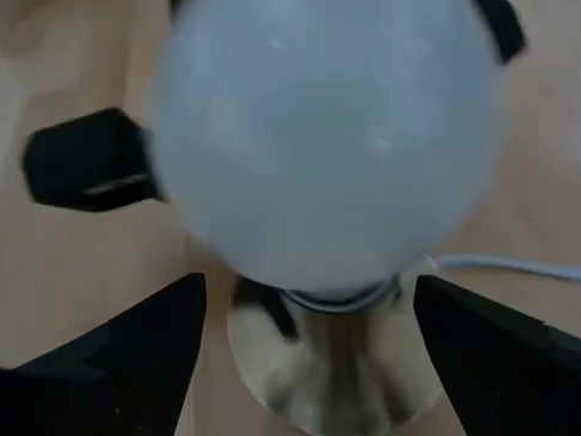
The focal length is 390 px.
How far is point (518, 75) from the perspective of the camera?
256 mm

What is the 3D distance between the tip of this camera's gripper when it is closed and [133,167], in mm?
77

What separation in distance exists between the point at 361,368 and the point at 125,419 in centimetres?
12.9

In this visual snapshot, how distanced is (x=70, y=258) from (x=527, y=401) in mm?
222

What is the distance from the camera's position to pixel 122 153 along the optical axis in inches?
5.40

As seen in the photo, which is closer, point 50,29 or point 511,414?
point 511,414

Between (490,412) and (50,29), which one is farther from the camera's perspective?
(50,29)

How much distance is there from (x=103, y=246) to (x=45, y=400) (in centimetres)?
19.2

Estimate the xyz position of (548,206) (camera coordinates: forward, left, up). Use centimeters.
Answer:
(20.6, -13.1, 0.6)

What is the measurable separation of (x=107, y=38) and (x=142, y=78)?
7.3cm

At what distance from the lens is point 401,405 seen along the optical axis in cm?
16.5

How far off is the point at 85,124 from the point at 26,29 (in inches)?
12.05

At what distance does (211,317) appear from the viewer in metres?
0.19

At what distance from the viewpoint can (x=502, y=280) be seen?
189 mm

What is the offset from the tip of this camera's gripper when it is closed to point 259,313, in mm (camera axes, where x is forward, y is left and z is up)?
(81, 19, -27)

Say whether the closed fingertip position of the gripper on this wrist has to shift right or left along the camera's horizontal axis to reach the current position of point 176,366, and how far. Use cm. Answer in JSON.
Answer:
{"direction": "left", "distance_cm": 2.9}

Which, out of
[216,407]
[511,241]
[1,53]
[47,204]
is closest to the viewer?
[47,204]

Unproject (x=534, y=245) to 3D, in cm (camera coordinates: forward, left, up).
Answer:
(19.6, -11.7, -1.3)

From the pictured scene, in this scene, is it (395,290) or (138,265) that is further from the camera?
(138,265)

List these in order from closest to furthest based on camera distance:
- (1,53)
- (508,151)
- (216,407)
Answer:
(216,407) < (508,151) < (1,53)

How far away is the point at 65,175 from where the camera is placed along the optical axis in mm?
134

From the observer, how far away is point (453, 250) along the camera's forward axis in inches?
7.83

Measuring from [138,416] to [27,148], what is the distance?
0.12 metres

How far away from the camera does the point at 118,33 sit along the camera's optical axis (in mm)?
330

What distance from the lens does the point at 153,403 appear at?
0.240 feet

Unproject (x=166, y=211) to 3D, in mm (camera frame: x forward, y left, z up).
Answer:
(228, 73, 4)

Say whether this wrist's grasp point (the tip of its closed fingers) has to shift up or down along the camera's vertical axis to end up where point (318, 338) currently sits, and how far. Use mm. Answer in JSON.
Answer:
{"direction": "down", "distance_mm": 36}
